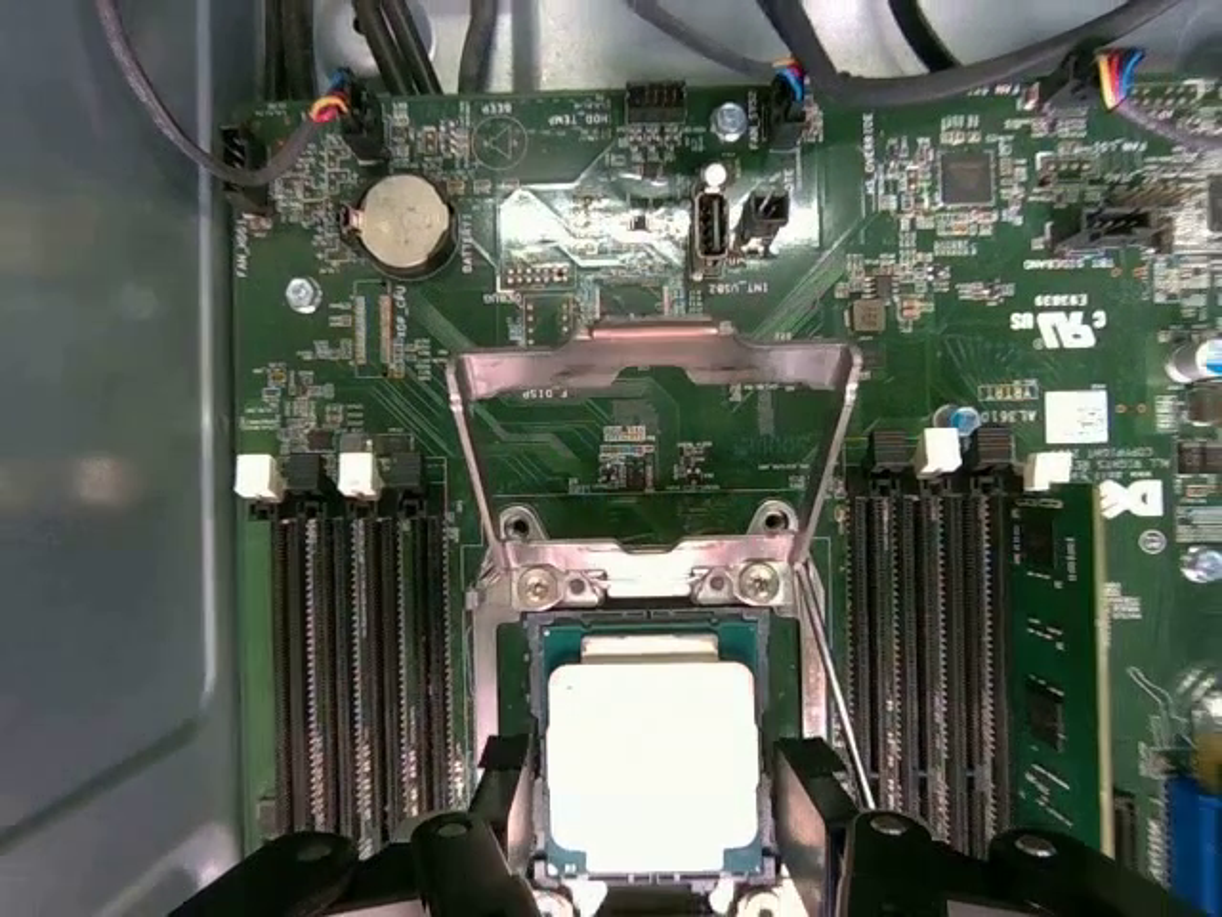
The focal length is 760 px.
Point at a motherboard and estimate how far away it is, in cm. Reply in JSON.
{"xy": [974, 281], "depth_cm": 16.4}
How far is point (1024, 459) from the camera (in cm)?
16.4
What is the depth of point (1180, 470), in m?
0.16
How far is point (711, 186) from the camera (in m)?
0.15
